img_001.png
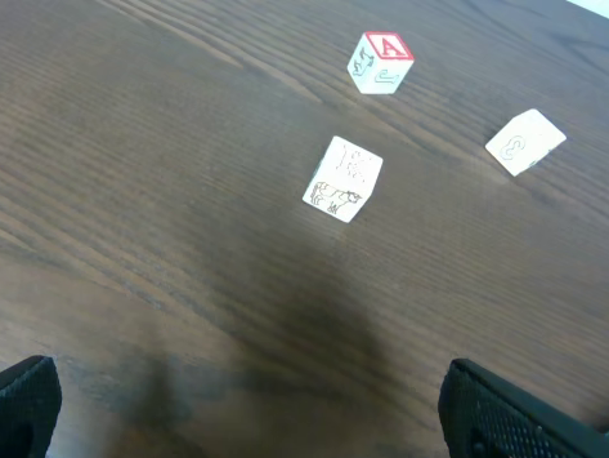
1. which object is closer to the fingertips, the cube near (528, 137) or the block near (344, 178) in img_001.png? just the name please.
the block
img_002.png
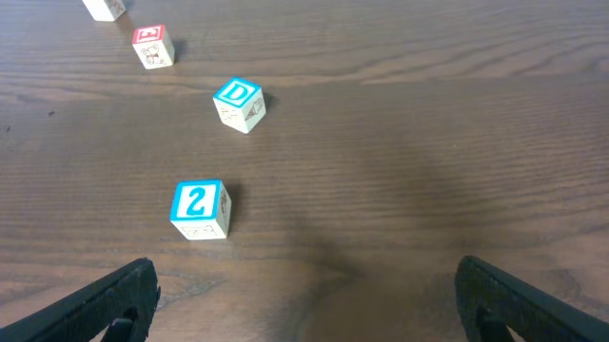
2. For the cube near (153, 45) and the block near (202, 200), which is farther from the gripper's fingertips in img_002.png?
the cube
